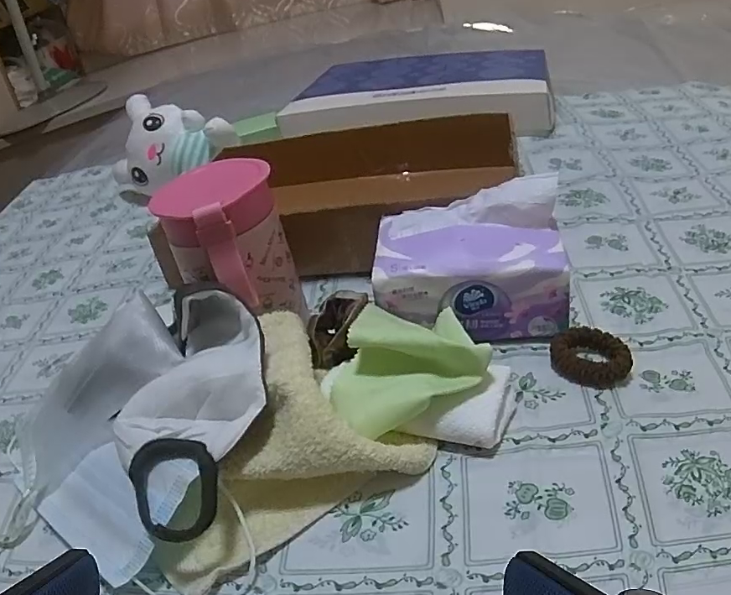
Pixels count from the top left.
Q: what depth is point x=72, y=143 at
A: 173.5 cm
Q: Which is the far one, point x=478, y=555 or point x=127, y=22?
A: point x=127, y=22
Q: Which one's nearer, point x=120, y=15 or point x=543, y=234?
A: point x=543, y=234
